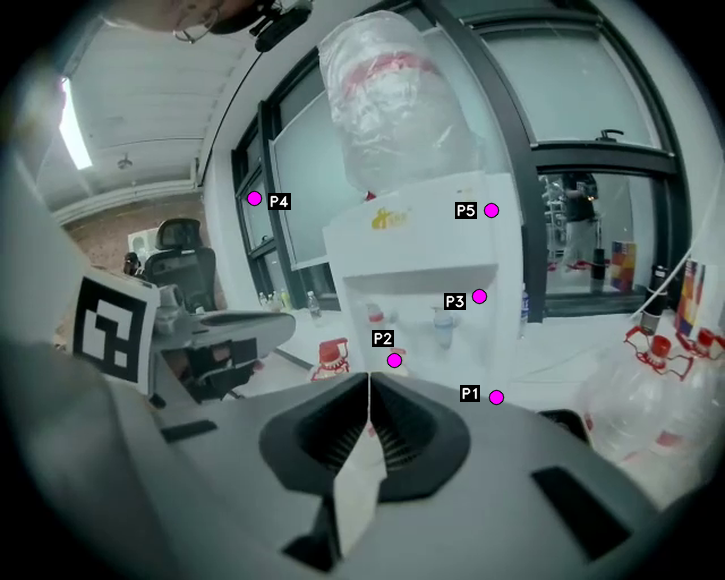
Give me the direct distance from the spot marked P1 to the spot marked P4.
Around 238.2 cm.

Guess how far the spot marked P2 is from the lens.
Around 33.2 cm.

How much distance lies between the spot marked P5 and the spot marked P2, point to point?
Around 30.3 cm.

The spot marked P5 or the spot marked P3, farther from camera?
The spot marked P3.

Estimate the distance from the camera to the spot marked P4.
Around 161.4 cm.

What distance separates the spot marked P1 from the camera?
Around 20.1 cm.

